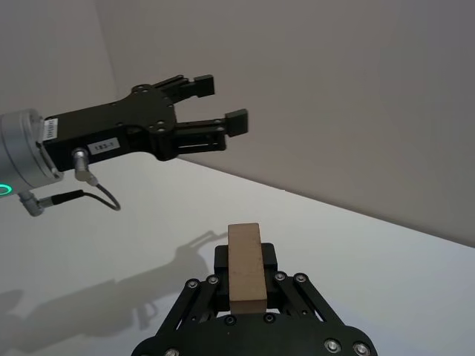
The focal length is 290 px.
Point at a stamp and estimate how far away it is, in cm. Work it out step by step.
Position in the image: (246, 261)
Edges: (228, 269), (263, 267)
Apparent span = sqrt((263 - 228)**2 + (269 - 267)**2) = 35 px
Actual span ~ 1.7 cm
Distance from the camera = focal length * actual span / apparent span = 290 * 1.7 / 35 = 14.1 cm
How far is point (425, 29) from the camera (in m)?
0.306
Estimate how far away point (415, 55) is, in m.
0.322
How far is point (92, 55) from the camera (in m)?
0.664
